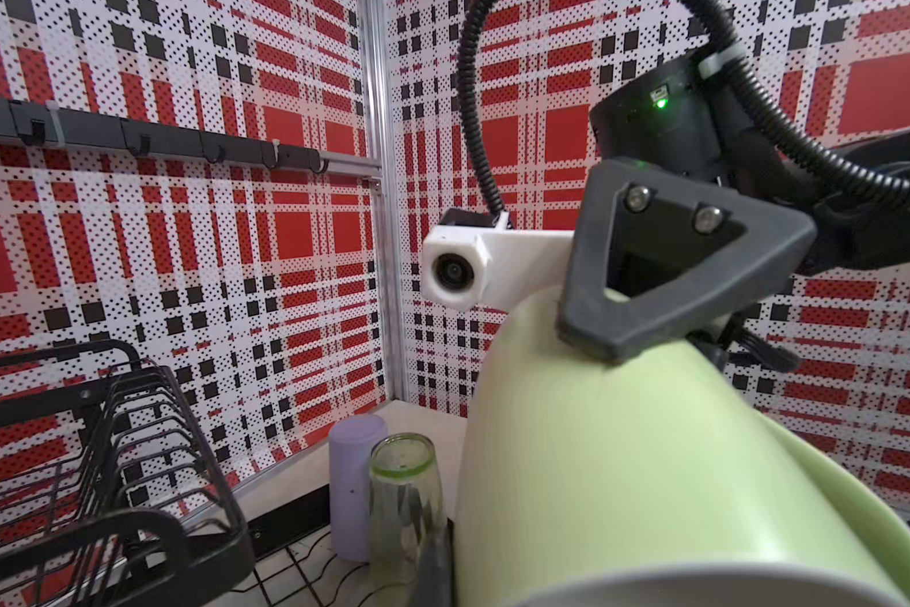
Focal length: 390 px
1. Determine the axial distance between the fingertips and the lilac tumbler at (351, 474). [cm]
Around 24.0 centimetres to go.
2. Relative to where the hand is now, is the lilac tumbler at (351, 474) left or right?
Left, no doubt.
